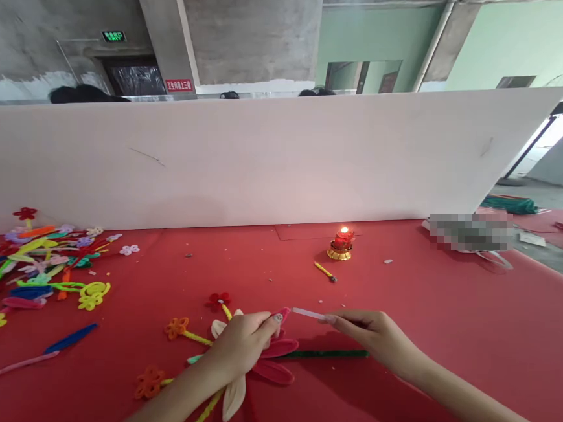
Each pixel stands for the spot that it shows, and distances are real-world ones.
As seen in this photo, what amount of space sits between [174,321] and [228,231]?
329mm

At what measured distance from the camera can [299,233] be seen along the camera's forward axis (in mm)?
591

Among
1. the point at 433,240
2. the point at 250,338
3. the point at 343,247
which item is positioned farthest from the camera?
the point at 433,240

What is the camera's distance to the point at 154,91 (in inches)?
123.30

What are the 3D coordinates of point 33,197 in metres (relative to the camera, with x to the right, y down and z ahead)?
(-0.765, -0.057, 0.578)

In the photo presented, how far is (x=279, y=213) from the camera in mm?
617

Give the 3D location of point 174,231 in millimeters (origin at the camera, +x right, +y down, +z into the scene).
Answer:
(-318, 80, 586)

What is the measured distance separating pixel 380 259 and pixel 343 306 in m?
0.18

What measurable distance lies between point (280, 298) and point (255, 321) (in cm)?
12.3

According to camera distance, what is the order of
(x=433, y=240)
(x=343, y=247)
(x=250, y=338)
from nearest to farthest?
1. (x=250, y=338)
2. (x=343, y=247)
3. (x=433, y=240)

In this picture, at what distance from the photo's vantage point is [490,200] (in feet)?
7.73

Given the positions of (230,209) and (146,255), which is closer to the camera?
(146,255)

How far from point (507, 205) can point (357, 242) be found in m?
2.56

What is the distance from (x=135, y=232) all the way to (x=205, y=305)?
400mm

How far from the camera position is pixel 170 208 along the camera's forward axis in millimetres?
601

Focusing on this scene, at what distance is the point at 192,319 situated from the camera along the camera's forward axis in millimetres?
327

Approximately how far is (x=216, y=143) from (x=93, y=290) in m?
0.54

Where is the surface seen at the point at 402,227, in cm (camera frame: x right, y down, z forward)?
(34.1, 6.4, 63.3)

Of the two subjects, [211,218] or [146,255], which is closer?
[146,255]

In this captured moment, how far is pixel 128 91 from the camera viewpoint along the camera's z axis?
3141 mm

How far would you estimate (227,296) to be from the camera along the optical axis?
36.7 centimetres

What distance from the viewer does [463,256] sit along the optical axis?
1.689 ft
